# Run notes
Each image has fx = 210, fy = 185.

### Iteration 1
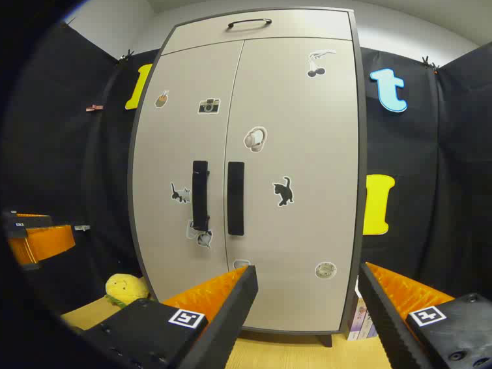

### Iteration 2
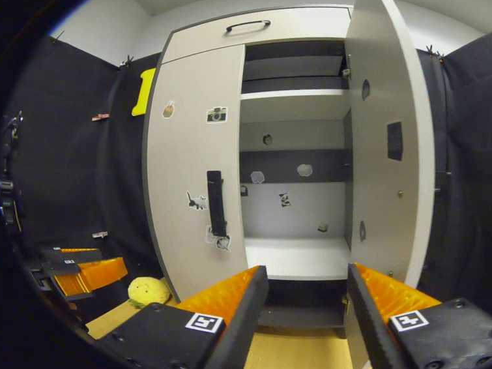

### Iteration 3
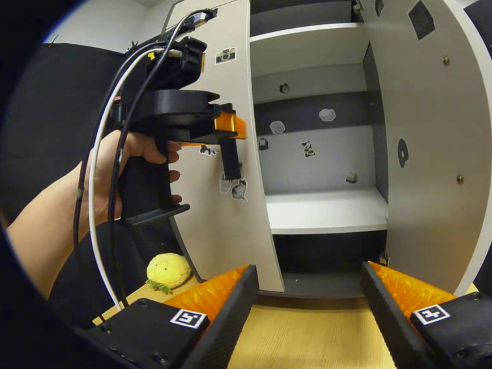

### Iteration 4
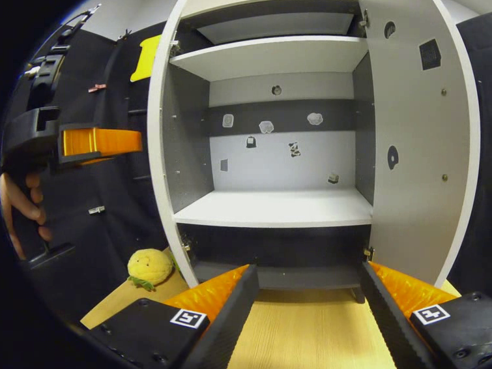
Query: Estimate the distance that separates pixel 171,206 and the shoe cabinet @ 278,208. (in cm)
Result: 23.9 centimetres
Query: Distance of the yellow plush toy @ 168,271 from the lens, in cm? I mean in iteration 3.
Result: 54.4 centimetres
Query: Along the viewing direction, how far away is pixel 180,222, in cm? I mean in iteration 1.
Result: 46.7 centimetres
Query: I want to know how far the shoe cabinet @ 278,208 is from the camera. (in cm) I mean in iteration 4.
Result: 45.3 centimetres
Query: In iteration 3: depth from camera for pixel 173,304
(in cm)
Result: 9.7 centimetres
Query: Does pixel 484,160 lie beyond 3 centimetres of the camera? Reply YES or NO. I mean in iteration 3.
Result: YES
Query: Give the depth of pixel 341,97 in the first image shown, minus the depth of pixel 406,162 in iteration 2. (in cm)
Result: 22.7 centimetres
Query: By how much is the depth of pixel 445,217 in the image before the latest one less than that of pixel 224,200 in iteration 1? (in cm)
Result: 33.1 centimetres
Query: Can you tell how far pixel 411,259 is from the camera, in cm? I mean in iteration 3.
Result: 16.6 centimetres
